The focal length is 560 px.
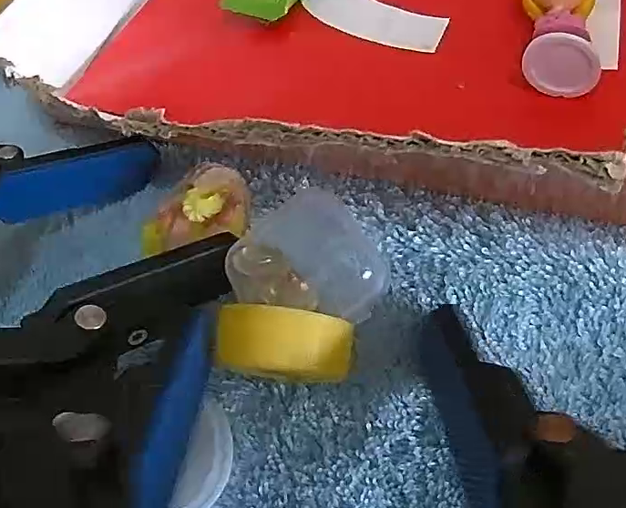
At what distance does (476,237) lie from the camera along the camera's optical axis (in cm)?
12.8

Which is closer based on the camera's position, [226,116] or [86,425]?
[86,425]

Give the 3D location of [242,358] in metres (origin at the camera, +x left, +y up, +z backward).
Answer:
(0.014, -0.022, -0.113)

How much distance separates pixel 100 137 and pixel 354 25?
9.7cm

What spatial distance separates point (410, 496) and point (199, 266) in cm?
7.1

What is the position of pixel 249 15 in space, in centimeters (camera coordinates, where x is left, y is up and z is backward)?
(2.2, 8.2, -18.0)

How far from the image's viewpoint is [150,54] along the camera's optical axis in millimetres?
198

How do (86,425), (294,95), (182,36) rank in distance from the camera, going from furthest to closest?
(182,36) > (294,95) > (86,425)

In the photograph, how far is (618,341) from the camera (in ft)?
0.358

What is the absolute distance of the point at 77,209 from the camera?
177mm

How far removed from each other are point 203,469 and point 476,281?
0.253 feet

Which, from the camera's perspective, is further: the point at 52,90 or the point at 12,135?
the point at 12,135

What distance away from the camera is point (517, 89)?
0.463 feet

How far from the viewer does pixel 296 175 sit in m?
0.151

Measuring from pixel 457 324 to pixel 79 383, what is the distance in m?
0.076

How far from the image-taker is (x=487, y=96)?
14.3cm

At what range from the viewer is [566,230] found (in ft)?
0.396
